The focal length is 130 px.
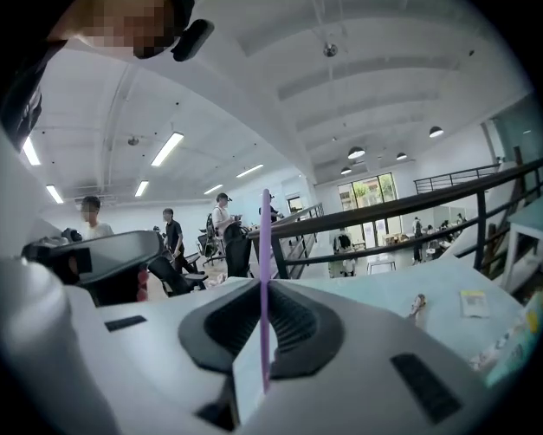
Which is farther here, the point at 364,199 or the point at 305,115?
the point at 364,199

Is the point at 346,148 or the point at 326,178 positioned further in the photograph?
the point at 326,178

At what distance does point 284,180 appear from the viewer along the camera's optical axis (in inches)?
214.34

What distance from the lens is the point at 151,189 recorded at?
4291 mm

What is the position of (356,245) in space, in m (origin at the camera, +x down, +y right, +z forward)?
(1.660, 5.022, 6.908)

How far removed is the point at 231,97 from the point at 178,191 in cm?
591.2

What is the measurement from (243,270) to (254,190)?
4967 millimetres

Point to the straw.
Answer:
(264, 248)

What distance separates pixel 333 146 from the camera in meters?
5.037

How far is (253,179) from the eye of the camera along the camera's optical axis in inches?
231.11

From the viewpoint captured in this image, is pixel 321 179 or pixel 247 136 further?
pixel 321 179

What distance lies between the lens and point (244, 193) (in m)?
6.028

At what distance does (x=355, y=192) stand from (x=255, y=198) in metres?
5.049

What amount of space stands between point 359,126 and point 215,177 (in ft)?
21.397

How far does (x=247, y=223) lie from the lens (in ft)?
19.763

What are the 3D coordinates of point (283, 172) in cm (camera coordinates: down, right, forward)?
(-189.8, 51.8, 538.8)

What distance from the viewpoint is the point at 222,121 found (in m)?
2.736

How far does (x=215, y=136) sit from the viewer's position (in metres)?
3.216
